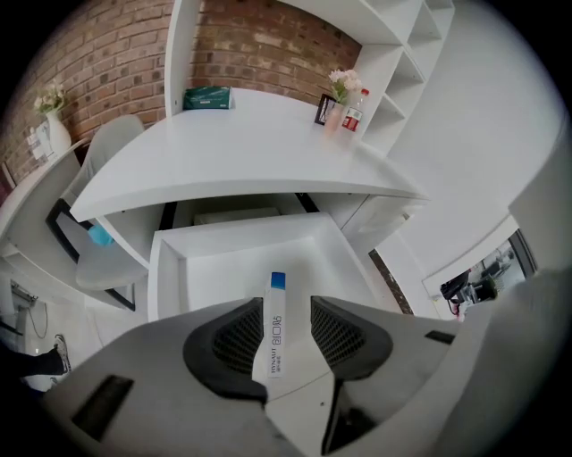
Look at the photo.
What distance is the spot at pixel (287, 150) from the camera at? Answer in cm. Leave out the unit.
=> 17.3
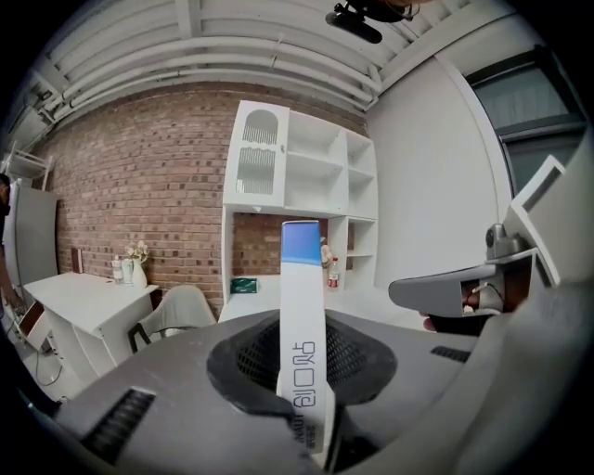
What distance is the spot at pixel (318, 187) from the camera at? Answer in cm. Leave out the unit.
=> 104.8
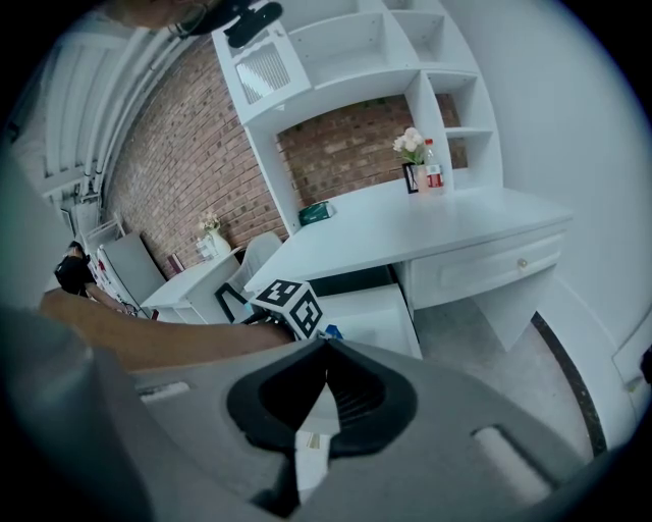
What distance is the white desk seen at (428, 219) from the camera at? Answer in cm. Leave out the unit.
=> 35.4
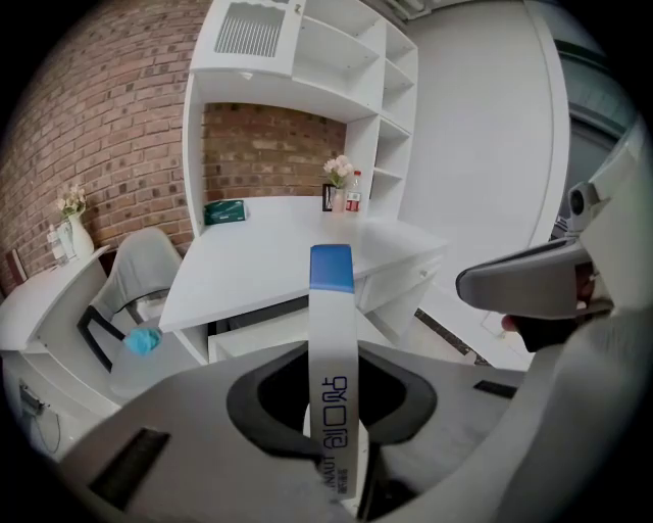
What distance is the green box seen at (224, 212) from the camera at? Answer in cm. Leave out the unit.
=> 51.8
